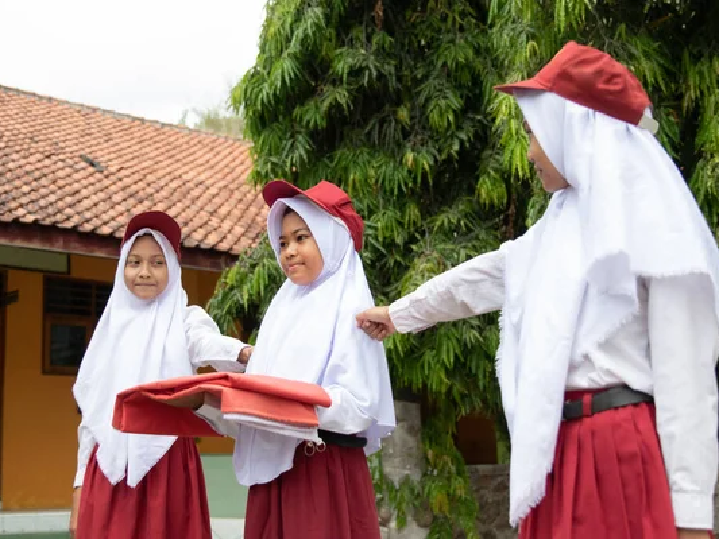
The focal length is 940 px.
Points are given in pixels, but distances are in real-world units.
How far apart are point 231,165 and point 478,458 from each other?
5434 millimetres

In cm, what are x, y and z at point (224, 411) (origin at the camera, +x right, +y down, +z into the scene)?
(-40, 42, 276)

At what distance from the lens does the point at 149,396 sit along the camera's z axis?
3.01 metres

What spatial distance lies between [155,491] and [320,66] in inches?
164

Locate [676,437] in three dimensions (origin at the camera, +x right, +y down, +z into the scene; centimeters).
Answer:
(68, 36, 204)

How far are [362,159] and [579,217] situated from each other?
4.48m

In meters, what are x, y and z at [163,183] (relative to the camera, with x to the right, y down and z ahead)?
(-2.40, -1.05, 11.50)

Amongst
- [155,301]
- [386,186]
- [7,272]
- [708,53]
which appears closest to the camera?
[155,301]

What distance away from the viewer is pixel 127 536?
3.40 m

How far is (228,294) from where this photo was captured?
24.0ft

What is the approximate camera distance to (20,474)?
10227mm

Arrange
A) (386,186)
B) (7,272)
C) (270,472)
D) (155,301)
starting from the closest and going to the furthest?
(270,472) → (155,301) → (386,186) → (7,272)

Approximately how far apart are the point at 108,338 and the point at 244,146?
38.6 feet

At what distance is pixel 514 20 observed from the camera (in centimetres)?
552

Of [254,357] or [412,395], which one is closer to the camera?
[254,357]

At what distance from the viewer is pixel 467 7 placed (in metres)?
6.60

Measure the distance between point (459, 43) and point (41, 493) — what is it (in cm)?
692

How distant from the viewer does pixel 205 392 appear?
2968 mm

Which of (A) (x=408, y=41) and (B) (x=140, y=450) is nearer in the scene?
(B) (x=140, y=450)

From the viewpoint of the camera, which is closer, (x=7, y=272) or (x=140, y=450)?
(x=140, y=450)

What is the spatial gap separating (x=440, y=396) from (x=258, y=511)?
368 cm

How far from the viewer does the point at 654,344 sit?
6.91ft

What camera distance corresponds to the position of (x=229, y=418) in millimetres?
2766
